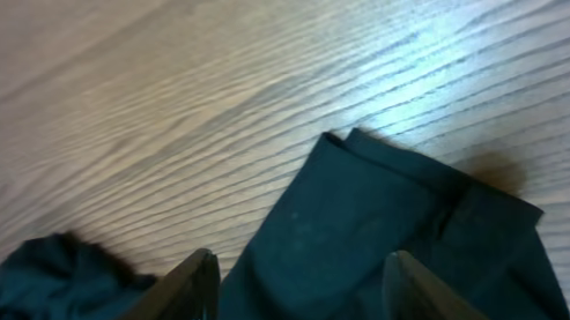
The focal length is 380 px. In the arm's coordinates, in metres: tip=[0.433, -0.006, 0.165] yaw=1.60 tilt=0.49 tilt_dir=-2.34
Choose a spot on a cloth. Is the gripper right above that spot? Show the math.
Cloth: at (374, 202)
Going straight down, the gripper lands at: (386, 167)
Offset right in the picture ~ -0.008 m
Offset up in the picture ~ -0.024 m
Picture right, in the arm's axes = (cos(yaw), sin(yaw)) = (cos(1.60), sin(1.60)) = (-0.029, 1.000)
Picture up, in the arm's axes = (-sin(yaw), cos(yaw)) = (-1.000, -0.029)
Move = offset right * picture right + offset up * picture up = -0.008 * (-0.029, 1.000) + (-0.024) * (-1.000, -0.029) = (0.024, -0.007) m
New position = tip + move = (0.433, -0.006) + (0.024, -0.007) = (0.457, -0.013) m
Distance to move = sqrt(0.024**2 + (-0.007)**2) = 0.025 m
Lined up (within 0.02 m)? 0.025 >= 0.02, so no
